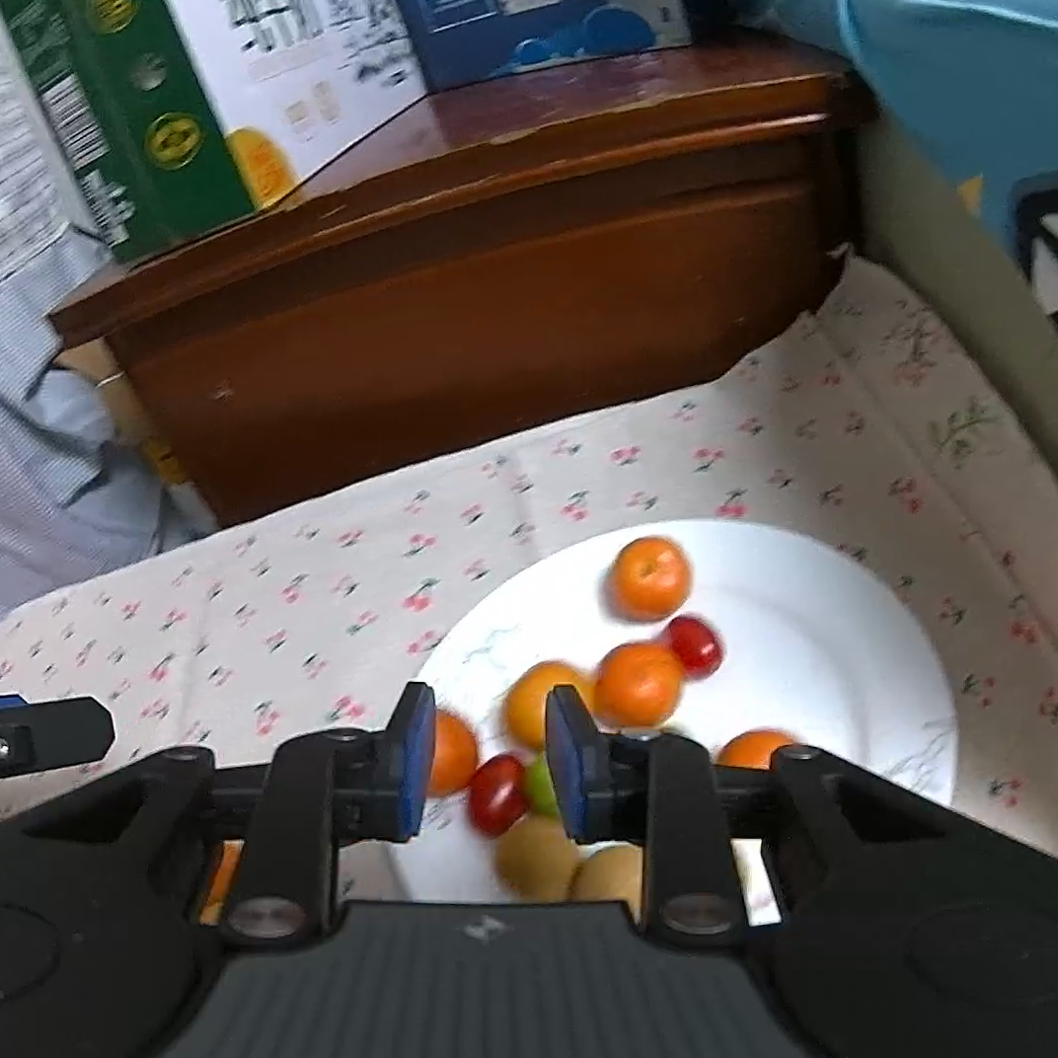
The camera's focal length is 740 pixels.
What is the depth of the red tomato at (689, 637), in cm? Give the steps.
Actual span ≈ 2.5 cm
Edge pixels: (676, 617), (713, 672)
Span in pixels = √((713 - 676)² + (672 - 617)²) = 66 px
Depth = focal length · actual span / span in pixels = 740 · 2.5 / 66 = 28.0 cm
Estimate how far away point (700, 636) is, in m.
0.26
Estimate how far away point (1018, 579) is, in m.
0.21
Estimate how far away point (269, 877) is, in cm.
6.2
